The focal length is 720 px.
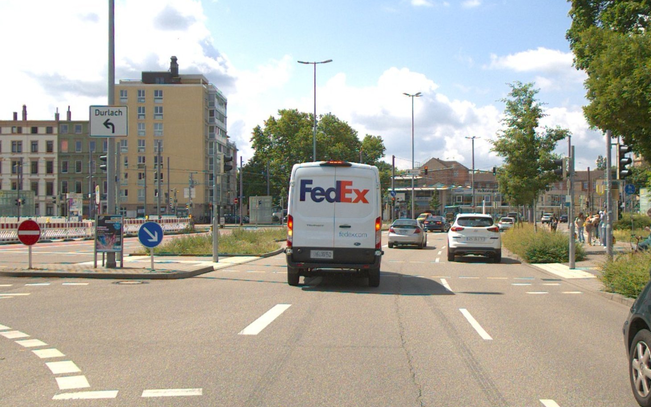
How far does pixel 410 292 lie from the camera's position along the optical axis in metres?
14.6

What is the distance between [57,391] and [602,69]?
81.4 ft

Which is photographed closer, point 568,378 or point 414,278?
point 568,378

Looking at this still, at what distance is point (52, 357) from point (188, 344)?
4.86 feet

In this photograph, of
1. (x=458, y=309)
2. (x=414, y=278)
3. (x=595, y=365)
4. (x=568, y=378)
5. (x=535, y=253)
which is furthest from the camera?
(x=535, y=253)

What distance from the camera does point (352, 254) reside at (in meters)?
14.3

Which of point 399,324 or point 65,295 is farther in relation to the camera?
point 65,295

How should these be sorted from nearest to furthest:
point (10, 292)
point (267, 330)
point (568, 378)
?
1. point (568, 378)
2. point (267, 330)
3. point (10, 292)

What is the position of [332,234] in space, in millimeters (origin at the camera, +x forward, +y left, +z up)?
(14316, -150, -595)

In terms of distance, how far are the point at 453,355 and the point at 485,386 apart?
1442mm

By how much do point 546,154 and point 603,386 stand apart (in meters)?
22.8

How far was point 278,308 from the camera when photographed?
1179cm

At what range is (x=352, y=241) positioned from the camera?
14294 mm

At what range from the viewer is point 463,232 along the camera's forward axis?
24298 mm

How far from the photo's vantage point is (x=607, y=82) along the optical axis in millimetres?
26596

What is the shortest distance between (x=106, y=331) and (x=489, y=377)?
4997 millimetres

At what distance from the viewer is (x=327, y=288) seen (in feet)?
49.6

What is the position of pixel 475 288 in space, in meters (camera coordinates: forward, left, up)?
(15.43, -3.24, -1.75)

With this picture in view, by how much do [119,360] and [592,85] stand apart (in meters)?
23.8

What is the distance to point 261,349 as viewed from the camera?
836 centimetres

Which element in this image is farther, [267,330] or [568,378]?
[267,330]

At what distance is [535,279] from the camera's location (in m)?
17.8

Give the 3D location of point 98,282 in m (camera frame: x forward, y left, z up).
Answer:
(15.73, 4.85, -1.62)
